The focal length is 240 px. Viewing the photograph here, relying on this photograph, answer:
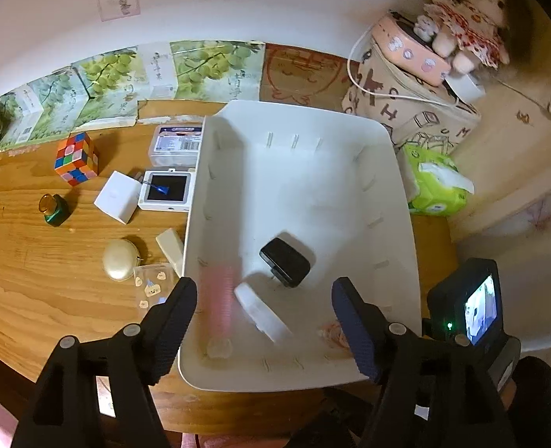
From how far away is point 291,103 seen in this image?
1.276 feet

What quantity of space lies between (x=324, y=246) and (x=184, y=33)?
0.381m

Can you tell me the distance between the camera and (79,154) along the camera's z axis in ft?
0.795

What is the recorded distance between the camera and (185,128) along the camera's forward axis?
30.2 centimetres

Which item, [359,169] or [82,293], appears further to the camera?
[359,169]

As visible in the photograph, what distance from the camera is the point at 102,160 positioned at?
0.985 ft

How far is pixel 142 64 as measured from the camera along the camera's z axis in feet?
1.004

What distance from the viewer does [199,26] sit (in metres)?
0.259

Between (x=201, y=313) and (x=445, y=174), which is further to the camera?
(x=445, y=174)

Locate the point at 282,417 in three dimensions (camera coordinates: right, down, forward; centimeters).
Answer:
(1.3, 24.0, 22.9)

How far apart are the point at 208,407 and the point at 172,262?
0.184m

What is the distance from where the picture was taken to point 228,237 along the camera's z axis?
0.956 ft

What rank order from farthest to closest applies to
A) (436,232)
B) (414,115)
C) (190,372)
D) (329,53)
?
1. (436,232)
2. (329,53)
3. (414,115)
4. (190,372)

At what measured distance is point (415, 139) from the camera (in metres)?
0.320

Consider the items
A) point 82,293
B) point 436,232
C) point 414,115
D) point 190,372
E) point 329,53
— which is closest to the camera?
point 190,372

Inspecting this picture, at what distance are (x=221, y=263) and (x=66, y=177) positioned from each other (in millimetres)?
271

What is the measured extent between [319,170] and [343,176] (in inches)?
1.50

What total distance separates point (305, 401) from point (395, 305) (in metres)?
0.162

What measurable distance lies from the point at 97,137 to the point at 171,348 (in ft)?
1.331

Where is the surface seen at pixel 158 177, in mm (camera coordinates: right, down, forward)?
(-149, -59, 279)

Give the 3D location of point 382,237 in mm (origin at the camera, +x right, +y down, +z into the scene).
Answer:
(139, 17, 293)

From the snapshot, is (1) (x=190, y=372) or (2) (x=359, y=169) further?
(2) (x=359, y=169)

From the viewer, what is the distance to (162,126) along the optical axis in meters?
0.298
